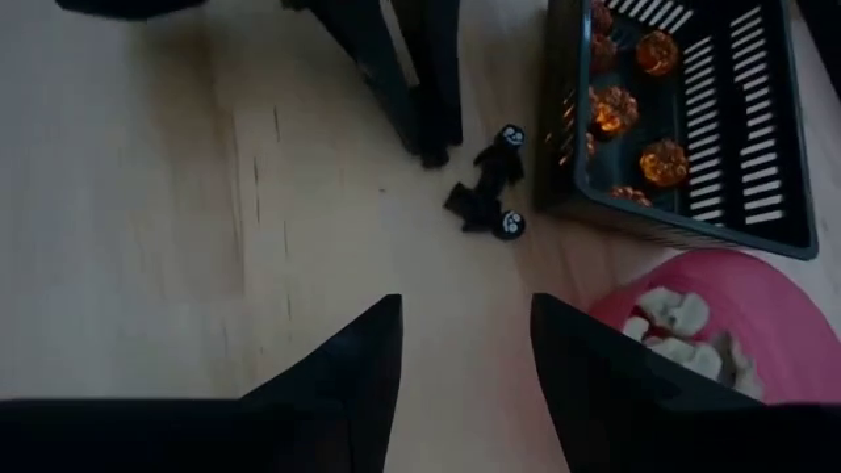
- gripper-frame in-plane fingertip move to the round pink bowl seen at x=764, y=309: 14.0 cm right; 3.9 cm down
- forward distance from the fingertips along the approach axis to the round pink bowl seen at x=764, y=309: 6.9 cm
